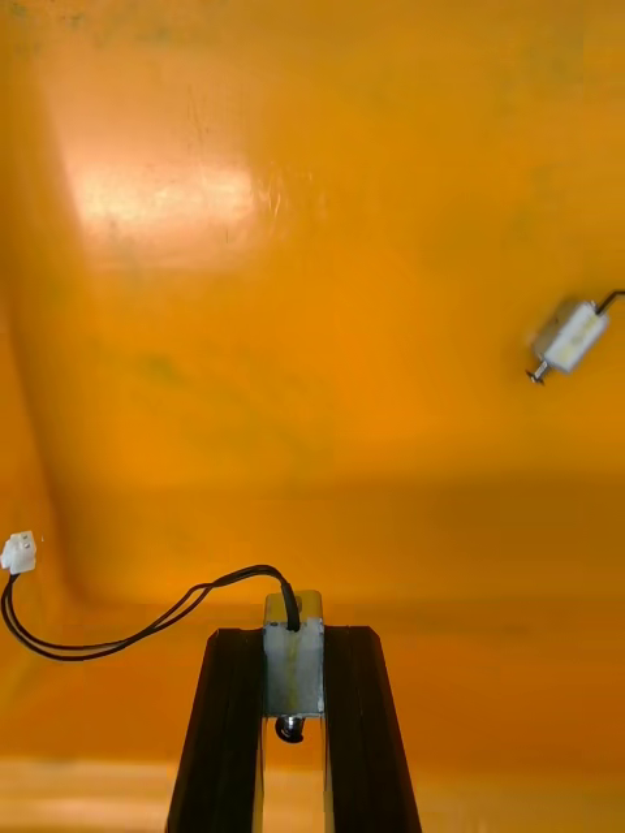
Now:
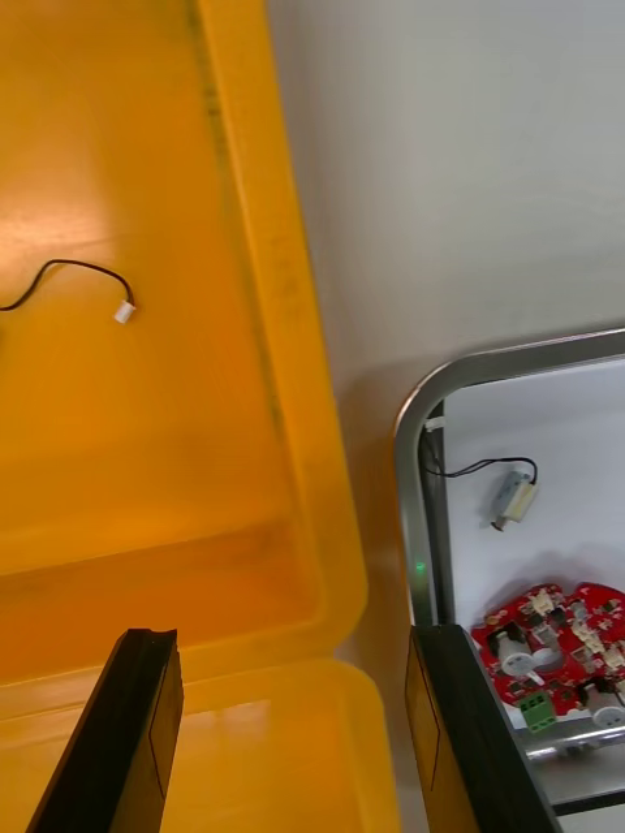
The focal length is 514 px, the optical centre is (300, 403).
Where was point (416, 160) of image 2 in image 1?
out of view
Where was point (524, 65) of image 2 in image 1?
out of view
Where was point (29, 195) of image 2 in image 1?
out of view
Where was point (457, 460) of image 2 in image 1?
out of view
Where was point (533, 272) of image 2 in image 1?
out of view
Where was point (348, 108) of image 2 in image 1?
out of view
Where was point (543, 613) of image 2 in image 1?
out of view
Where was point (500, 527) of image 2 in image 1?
out of view
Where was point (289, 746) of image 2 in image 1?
out of view
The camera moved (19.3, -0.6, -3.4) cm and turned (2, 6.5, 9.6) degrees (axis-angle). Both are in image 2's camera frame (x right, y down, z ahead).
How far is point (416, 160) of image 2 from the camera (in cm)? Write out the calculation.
In image 1: out of view, so can't triangulate
Depth by eye ≈ 20.1 cm
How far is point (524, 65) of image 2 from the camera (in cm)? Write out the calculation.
In image 1: out of view, so can't triangulate
Depth by eye ≈ 19.4 cm
